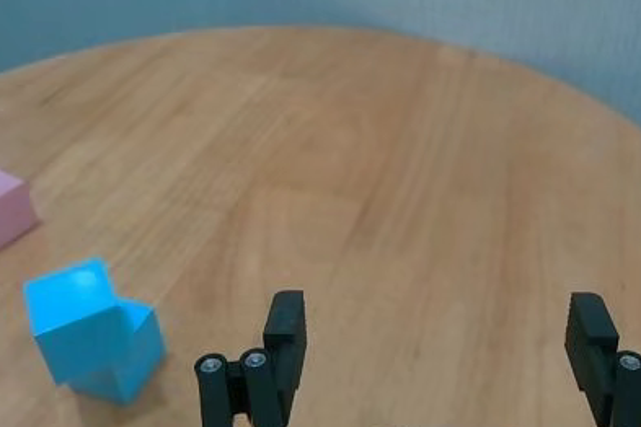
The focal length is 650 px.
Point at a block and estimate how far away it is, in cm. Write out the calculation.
Position in the image: (118, 382)
Endpoints: (99, 396), (154, 311)
Size in pixels = √((154 - 99)² + (396 - 311)²) = 101 px
Physical size ≈ 4.1 cm
Distance from the camera = focal length × physical size / size in pixels = 650 × 4.1 / 101 = 26.4 cm
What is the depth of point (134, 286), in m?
0.333
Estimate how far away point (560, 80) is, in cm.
52.9
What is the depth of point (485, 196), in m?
0.401
